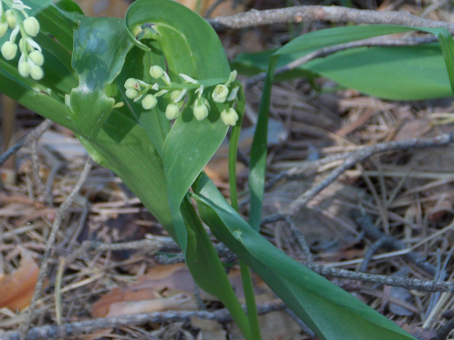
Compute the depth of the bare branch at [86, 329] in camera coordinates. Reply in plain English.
The z-distance from the camera to the bare branch at [86, 329] is 41.1 cm.
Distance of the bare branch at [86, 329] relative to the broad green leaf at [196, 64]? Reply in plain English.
A string stretched from the broad green leaf at [196, 64] to the bare branch at [86, 329] would measure 16.6 cm.
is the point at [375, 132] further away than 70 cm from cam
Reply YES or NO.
NO.
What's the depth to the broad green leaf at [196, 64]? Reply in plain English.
The camera is separated from the broad green leaf at [196, 64] by 32.7 cm.
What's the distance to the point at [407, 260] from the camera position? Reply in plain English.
The point at [407, 260] is at a depth of 45.4 cm.
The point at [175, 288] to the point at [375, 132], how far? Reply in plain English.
The distance from the point at [175, 288] to the point at [375, 132] is 19.8 cm.
